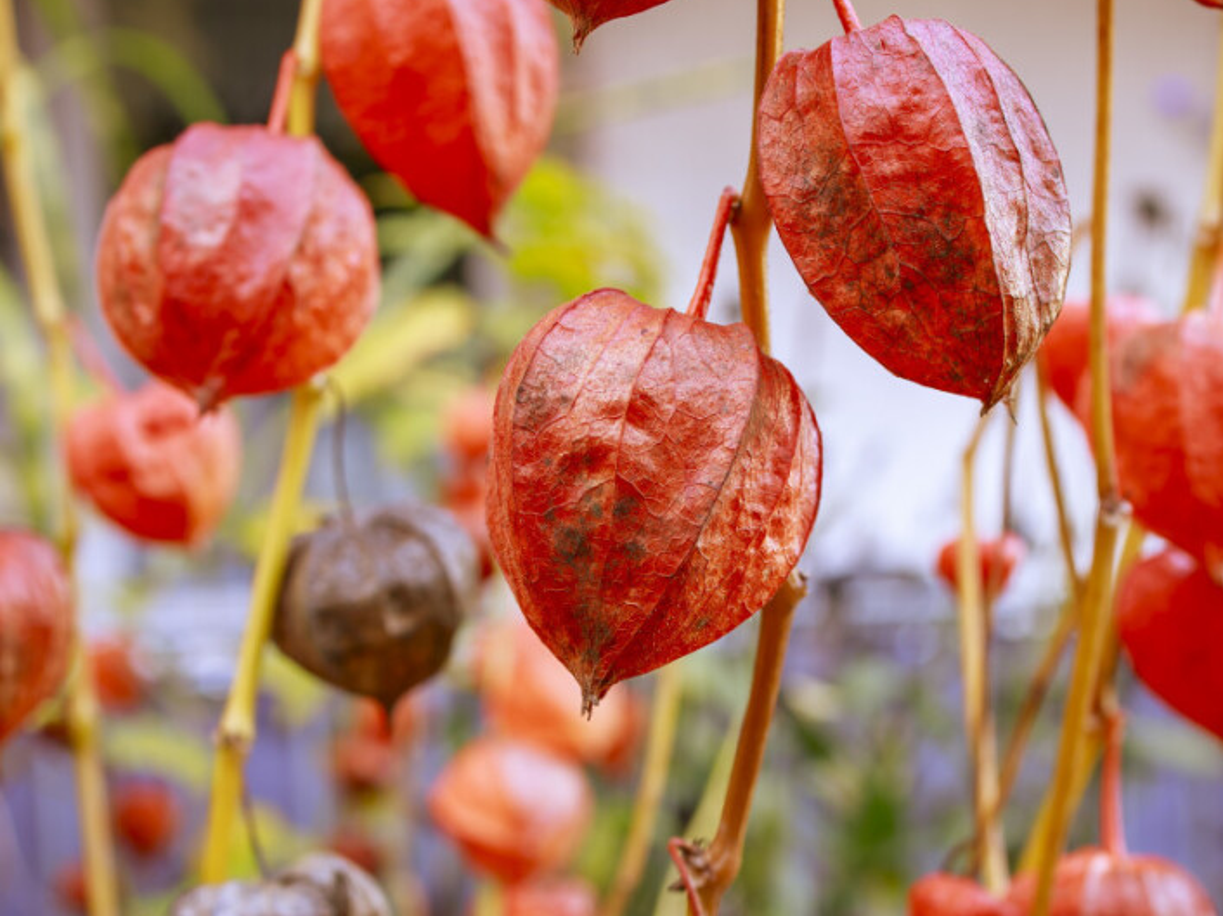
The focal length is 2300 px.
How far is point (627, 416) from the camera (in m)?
0.301
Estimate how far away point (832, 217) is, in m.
0.306
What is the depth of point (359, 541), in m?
0.431
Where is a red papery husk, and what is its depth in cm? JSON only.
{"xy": [645, 483], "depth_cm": 30.1}
